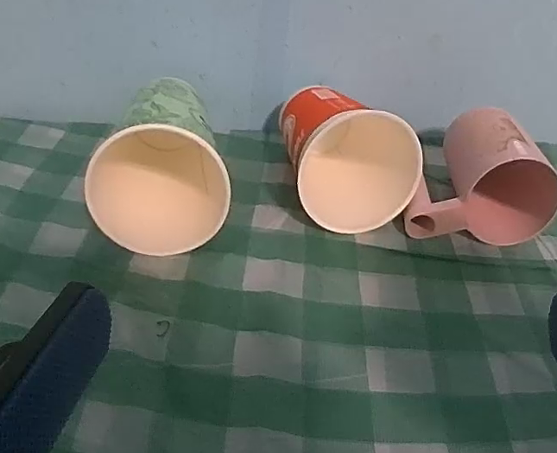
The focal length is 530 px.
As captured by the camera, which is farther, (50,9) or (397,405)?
(50,9)

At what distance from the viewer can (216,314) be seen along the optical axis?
11.61 inches

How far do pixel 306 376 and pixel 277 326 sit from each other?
0.036m

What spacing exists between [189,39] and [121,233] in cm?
18.1

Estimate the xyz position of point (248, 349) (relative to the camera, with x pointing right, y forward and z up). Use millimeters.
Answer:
(-17, 277, -66)

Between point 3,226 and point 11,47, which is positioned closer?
point 3,226

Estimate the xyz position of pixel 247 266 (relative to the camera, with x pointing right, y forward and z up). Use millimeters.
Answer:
(-19, 328, -25)

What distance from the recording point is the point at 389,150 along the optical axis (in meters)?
0.355

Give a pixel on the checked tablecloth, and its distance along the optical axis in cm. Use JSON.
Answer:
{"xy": [294, 379], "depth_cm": 26.6}

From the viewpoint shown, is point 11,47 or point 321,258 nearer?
point 321,258

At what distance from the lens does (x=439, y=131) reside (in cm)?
47.2

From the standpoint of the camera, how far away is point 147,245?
12.80 inches

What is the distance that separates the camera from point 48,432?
0.273ft

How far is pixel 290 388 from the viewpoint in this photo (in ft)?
0.857

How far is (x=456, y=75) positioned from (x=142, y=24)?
275mm

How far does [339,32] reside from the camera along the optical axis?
410 mm

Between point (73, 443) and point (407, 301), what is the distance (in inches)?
8.07

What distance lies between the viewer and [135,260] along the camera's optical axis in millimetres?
321
